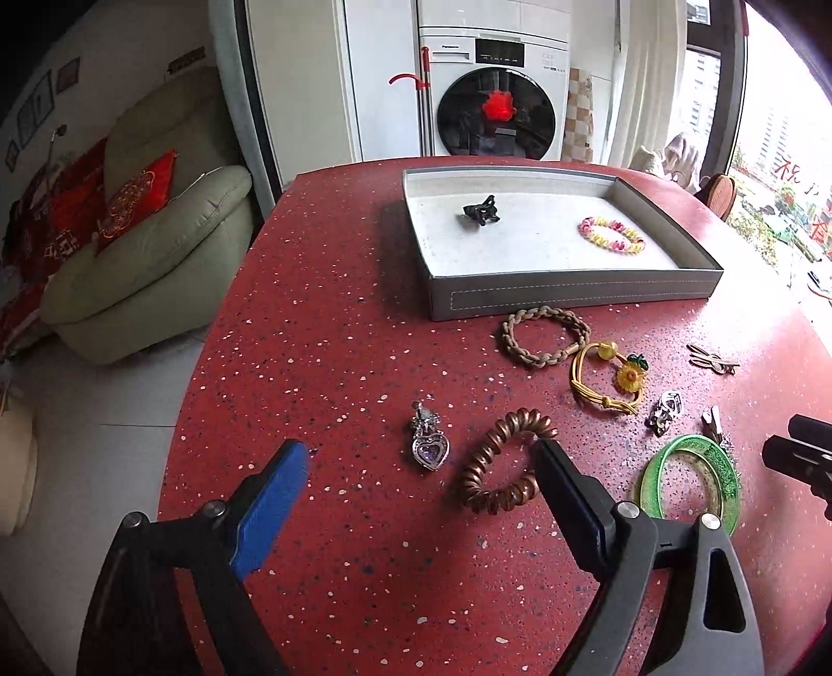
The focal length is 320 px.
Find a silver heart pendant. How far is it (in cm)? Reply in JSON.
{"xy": [431, 449], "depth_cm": 15.5}
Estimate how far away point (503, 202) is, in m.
0.326
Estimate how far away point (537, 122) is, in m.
1.008
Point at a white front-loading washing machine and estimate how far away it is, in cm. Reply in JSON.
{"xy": [498, 90], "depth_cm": 90.3}
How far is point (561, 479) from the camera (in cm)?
8.6
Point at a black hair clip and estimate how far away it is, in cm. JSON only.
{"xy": [483, 212], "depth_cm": 28.0}
